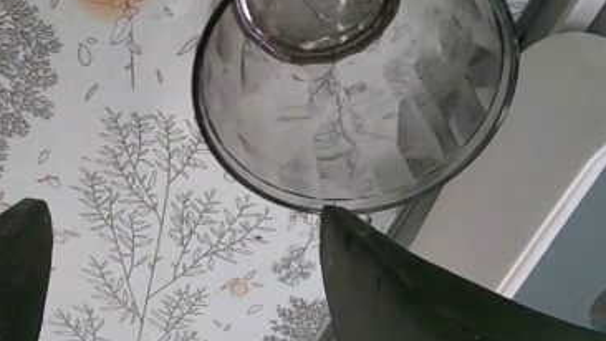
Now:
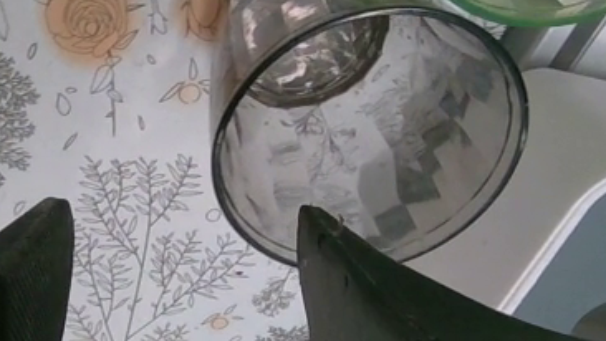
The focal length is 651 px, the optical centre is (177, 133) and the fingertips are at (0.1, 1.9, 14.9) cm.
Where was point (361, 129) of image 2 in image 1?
[375, 88]
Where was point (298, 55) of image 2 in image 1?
[312, 9]
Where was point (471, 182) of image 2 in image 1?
[467, 131]
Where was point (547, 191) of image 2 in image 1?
[563, 149]
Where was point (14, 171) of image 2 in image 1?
[38, 119]
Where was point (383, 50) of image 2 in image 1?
[400, 6]
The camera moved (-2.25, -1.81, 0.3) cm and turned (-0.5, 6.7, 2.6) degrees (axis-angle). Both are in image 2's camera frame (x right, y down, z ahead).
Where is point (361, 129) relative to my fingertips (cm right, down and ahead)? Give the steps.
Same point in image 1: (375, 88)
Lens distortion: small
With the camera's turn undone = (375, 88) rotated by (0.5, -6.7, -2.6) degrees = (292, 77)
Parallax in x = 292 - 361 = -69 px
Pixels from centre = 292 - 177 = 115 px
Depth = (focal length * move right - pixels from centre * move ahead) / parallax = (651 * (-2.25) - 115 * 0.3) / (-69) = (-1464.75 - 34.5) / (-69) = -1499.25 / (-69) = 21.7 cm
Right of the camera = (x - centre x) * depth / focal length = (361 - 177) * 21.7 / 651 = 6.1 cm
Down from the camera = (y - centre y) * depth / focal length = (129 - 133) * 21.7 / 651 = -0.1 cm
From the fingertips = (right, down, depth) - fingertips = (6.1, -0.1, 21.7) - (0.1, 1.9, 14.9) = (6.0, -2.0, 6.8) cm
Would closing now pinch that exact spot? no
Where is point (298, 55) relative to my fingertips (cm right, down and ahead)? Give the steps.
Same point in image 1: (312, 9)
Lens distortion: small
With the camera's turn undone = (312, 9) rotated by (0.5, -6.7, -2.6) degrees = (229, 1)
Parallax in x = 229 - 298 = -69 px
Pixels from centre = 229 - 177 = 52 px
Depth = (focal length * move right - pixels from centre * move ahead) / parallax = (651 * (-2.25) - 52 * 0.3) / (-69) = (-1464.75 - 15.6) / (-69) = -1480.35 / (-69) = 21.5 cm
Right of the camera = (x - centre x) * depth / focal length = (298 - 177) * 21.5 / 651 = 4.0 cm
Down from the camera = (y - centre y) * depth / focal length = (55 - 133) * 21.5 / 651 = -2.6 cm
From the fingertips = (right, down, depth) - fingertips = (4.0, -2.6, 21.5) - (0.1, 1.9, 14.9) = (3.9, -4.5, 6.6) cm
Would closing now pinch that exact spot? no
